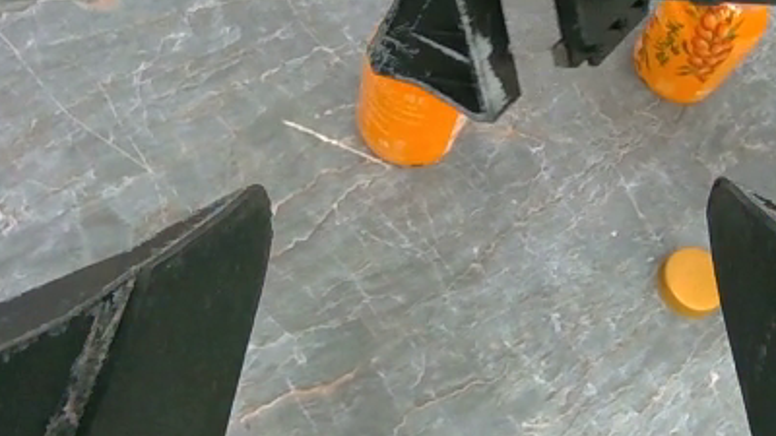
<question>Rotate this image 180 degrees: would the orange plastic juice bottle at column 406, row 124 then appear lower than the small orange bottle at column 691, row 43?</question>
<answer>No</answer>
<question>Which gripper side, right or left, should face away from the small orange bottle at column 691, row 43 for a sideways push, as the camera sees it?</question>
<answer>Left</answer>
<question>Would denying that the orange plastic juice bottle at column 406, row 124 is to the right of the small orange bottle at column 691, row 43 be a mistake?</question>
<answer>No</answer>
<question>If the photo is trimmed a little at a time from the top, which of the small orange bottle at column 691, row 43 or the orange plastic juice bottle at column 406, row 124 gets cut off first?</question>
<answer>The small orange bottle</answer>
